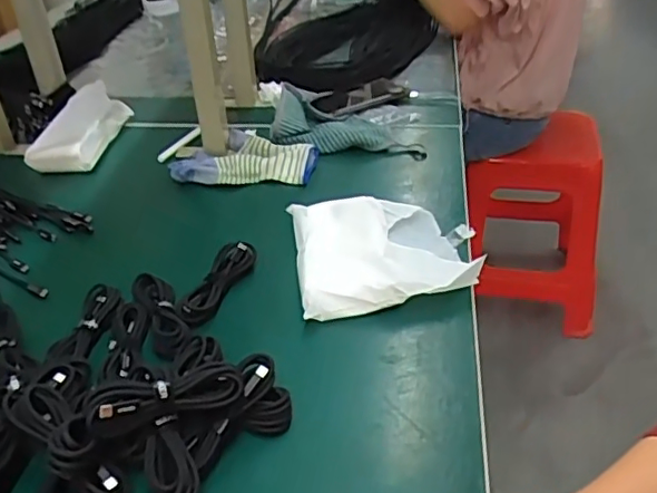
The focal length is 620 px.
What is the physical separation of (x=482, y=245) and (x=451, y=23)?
3.306 ft

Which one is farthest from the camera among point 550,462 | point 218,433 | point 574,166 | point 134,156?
point 574,166

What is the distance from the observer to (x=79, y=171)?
0.83 metres

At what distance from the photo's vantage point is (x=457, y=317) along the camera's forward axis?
587 mm

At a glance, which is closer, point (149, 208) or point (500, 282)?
point (149, 208)

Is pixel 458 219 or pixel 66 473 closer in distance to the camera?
pixel 66 473

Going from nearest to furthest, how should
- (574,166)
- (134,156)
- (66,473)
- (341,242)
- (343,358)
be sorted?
1. (66,473)
2. (343,358)
3. (341,242)
4. (134,156)
5. (574,166)

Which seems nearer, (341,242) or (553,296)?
(341,242)

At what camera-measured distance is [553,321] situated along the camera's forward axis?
5.358 ft

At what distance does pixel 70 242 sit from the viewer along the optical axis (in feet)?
2.34

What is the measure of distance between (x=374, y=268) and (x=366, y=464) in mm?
187

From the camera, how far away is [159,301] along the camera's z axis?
59.5cm

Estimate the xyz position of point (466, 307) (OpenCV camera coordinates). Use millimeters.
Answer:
(132, 58, 598)

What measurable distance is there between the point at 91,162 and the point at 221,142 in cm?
17.2

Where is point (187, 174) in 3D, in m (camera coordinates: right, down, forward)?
(-0.177, -0.090, 0.784)

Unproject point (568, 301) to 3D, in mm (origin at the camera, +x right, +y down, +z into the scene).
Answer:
(636, 146, 1655)

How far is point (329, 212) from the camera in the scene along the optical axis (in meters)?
0.69

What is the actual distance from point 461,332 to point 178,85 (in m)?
0.84

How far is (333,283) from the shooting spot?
0.58 m

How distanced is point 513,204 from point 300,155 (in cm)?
124.4

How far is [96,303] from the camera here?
0.59 metres

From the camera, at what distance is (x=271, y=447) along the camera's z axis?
0.47 m

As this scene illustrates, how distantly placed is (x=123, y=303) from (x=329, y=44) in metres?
0.76
